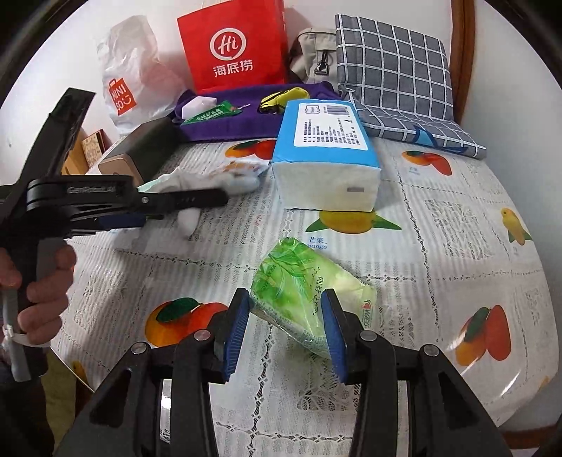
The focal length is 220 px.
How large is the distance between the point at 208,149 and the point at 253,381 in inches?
12.04

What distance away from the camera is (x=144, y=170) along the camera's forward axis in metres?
0.25

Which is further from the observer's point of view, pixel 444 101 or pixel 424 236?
pixel 444 101

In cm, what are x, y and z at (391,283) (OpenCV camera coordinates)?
(8.1, 3.4, 15.0)

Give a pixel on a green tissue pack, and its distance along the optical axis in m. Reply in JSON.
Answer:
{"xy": [301, 291], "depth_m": 0.126}

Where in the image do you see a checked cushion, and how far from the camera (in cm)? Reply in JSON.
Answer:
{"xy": [393, 70], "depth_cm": 28.8}

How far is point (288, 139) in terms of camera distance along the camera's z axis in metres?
0.18

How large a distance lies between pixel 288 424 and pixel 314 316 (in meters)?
0.07

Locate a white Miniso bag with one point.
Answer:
(130,77)

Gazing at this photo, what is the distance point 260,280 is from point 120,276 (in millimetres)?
158

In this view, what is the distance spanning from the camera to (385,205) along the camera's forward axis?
19.9 centimetres

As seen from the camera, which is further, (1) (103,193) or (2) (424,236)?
(2) (424,236)

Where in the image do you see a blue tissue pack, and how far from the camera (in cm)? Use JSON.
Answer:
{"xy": [327, 155], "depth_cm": 16.0}

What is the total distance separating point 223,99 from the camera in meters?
0.42

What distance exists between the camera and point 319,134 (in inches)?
7.07

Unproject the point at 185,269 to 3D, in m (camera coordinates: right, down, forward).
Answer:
(-0.087, 0.026, 0.173)

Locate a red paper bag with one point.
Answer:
(236, 46)

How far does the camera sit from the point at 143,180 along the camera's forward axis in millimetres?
251

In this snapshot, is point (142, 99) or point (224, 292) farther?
point (142, 99)

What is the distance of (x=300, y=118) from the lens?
20.4 cm

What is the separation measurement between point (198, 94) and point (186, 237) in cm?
44.9

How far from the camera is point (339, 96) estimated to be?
0.34 m
